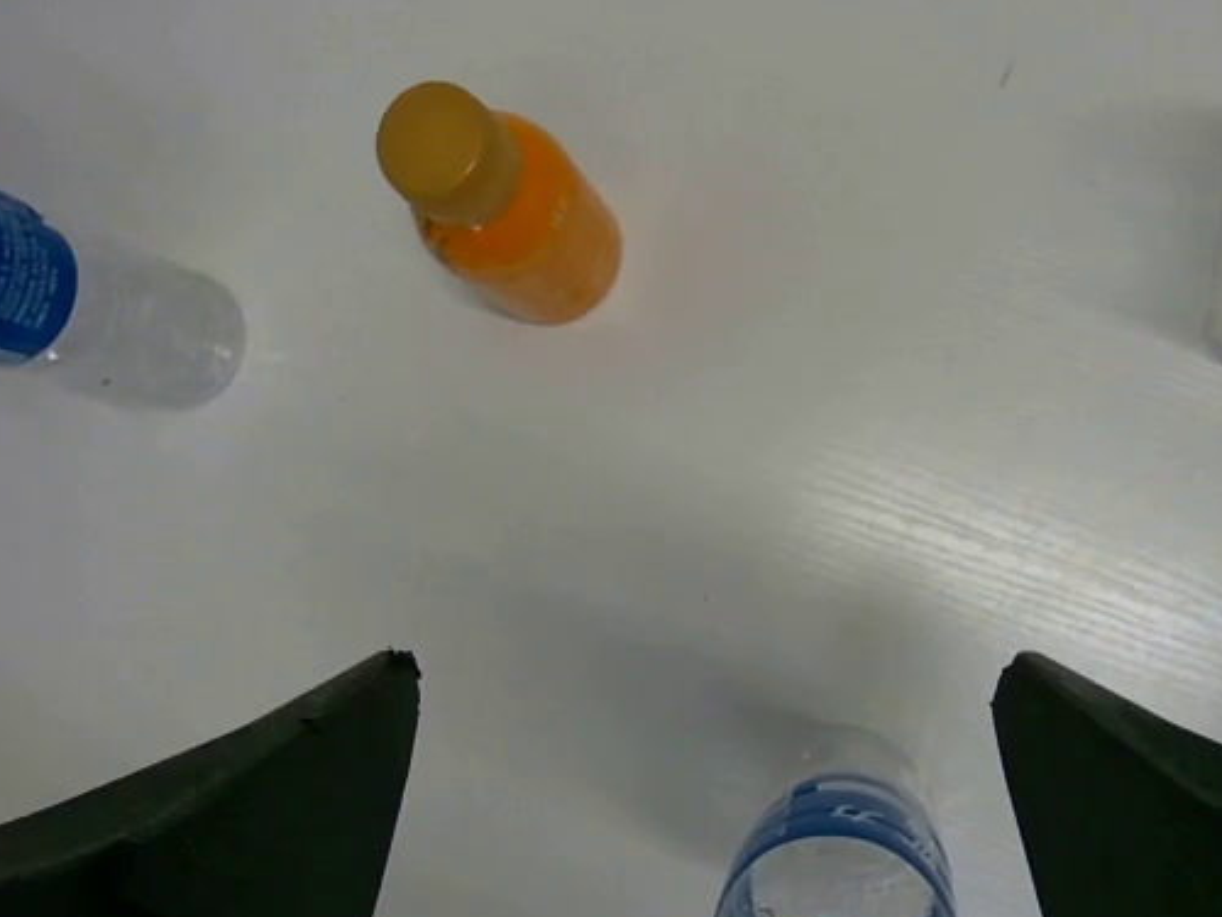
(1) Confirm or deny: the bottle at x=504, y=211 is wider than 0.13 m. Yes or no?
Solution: No
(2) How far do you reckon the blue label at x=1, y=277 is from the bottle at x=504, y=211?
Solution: 17.2 cm
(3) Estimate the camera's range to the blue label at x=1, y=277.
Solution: 32.2 cm
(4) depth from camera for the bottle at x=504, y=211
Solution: 32.6 cm
